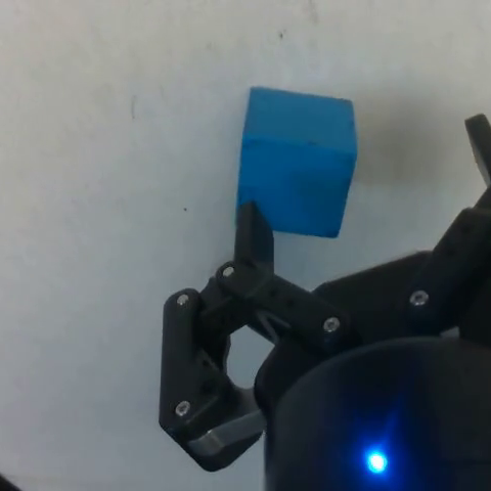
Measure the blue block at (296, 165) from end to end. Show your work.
Real span ≈ 6.6 cm
Opposite edges: (287, 232), (307, 94)
Span in the image = √((307 - 287)² + (232 - 94)²) = 139 px
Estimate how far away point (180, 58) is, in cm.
28.9
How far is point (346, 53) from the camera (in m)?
0.284
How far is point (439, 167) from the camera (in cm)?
32.1
